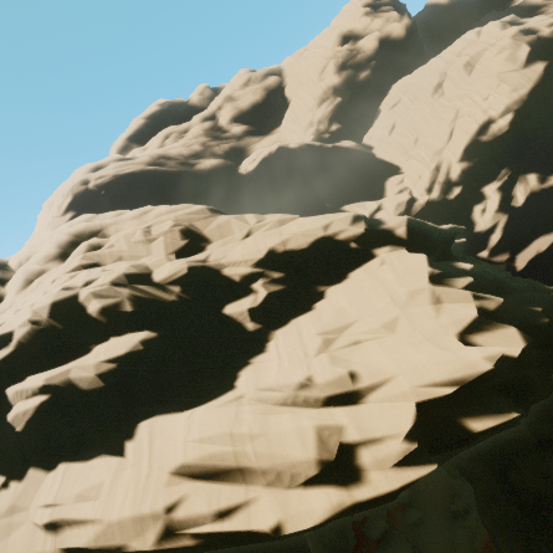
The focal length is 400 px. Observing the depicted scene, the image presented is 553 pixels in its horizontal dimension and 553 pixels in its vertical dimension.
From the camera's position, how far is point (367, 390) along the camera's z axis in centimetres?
986

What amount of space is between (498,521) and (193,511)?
54.2ft

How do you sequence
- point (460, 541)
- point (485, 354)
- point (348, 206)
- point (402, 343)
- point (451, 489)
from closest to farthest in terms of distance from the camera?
1. point (485, 354)
2. point (402, 343)
3. point (460, 541)
4. point (451, 489)
5. point (348, 206)

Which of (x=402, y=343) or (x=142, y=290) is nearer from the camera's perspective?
(x=402, y=343)

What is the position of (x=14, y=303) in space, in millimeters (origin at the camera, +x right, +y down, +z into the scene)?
(-13794, 1418, 19889)

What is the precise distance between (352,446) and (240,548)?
8.18 m

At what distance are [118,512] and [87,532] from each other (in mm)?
1131

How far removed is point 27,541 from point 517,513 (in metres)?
19.4

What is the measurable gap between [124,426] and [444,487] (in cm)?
3065

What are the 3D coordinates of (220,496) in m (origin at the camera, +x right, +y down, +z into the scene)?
(-1.30, 4.98, 8.92)

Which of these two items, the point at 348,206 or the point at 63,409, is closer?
the point at 63,409

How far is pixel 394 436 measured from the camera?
8526 mm

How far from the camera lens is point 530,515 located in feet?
59.8

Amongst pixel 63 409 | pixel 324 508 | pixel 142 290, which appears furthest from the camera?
pixel 142 290

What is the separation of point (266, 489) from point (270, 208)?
5827 centimetres

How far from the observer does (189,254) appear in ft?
58.3

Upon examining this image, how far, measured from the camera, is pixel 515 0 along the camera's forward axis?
82.7 meters

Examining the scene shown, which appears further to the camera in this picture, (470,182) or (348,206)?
(348,206)

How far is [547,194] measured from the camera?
50.3m

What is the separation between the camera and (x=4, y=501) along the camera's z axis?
11.6m

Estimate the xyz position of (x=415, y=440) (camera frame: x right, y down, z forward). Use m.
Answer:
(2.84, 3.39, 8.44)

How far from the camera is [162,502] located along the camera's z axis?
9.06m

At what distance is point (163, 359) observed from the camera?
43.0 ft
